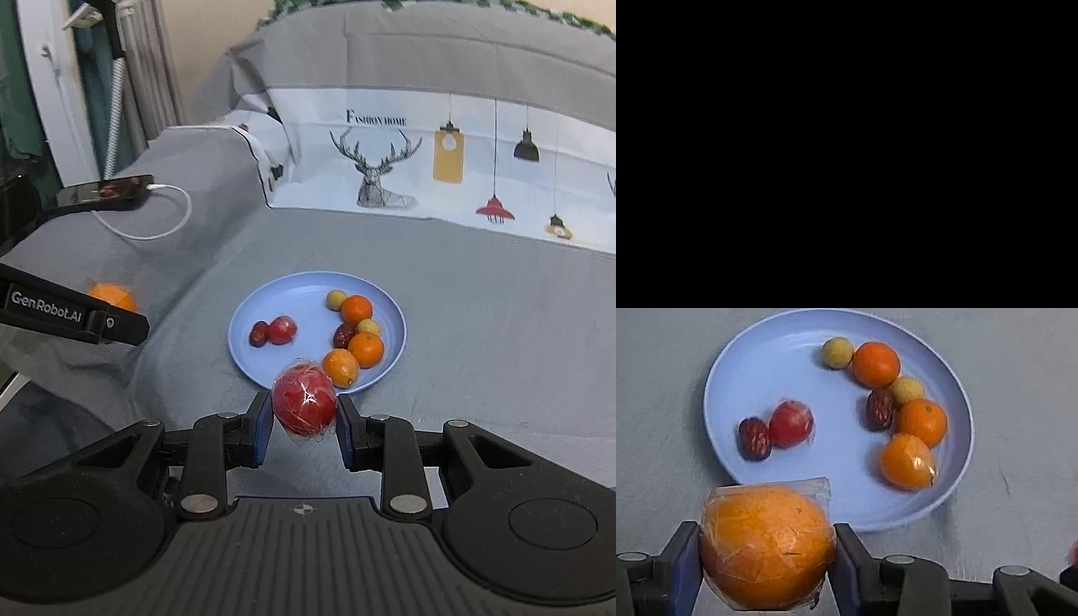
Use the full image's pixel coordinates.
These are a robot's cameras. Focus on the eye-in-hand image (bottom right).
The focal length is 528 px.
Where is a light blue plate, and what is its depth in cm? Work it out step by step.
Location: (777, 353)
Opposite edges: (714, 361), (969, 464)
Apparent span = sqrt((969 - 714)^2 + (464 - 361)^2) = 275 px
Physical span: about 20.2 cm
Distance from the camera = focal length * physical span / apparent span = 528 * 20.2 / 275 = 38.8 cm
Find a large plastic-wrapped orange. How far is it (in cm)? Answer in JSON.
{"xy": [767, 548], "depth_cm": 12.4}
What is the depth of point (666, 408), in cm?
39.9
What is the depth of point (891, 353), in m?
0.41
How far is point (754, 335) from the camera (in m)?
0.42
